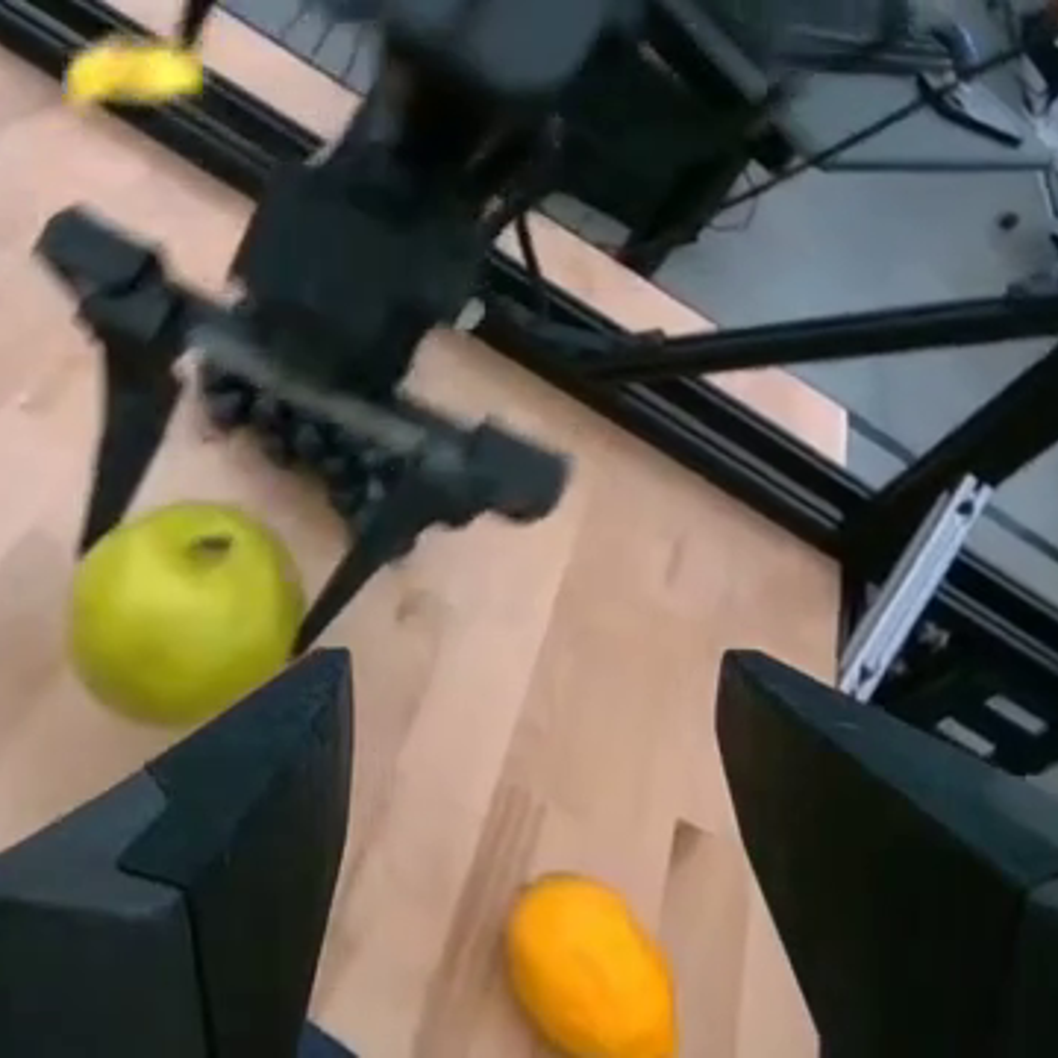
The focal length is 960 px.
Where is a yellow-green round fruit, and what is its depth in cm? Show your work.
Pixel: (186, 583)
Edges: (73, 651), (296, 576)
Size in pixels = sqrt((296 - 73)^2 + (651 - 576)^2) = 235 px
Real size ≈ 7.1 cm
Depth = focal length * real size / size in pixels = 960 * 7.1 / 235 = 29.0 cm
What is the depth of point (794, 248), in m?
3.039
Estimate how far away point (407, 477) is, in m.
0.303
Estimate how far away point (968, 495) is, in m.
0.573
